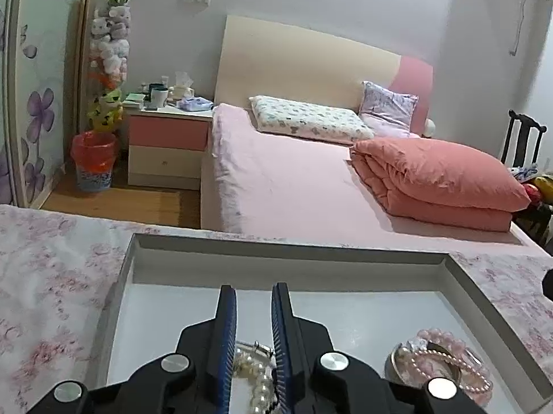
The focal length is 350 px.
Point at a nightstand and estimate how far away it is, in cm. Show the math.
Pixel: (167, 139)
Endpoints: (163, 187), (169, 105)
Apparent size = sqrt((169 - 163)^2 + (187 - 105)^2) = 82 px
True size: about 47.1 cm
Distance = focal length * true size / apparent size = 350 * 47.1 / 82 = 201.0 cm
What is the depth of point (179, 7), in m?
1.837
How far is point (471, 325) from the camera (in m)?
0.285
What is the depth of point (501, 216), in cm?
121.9
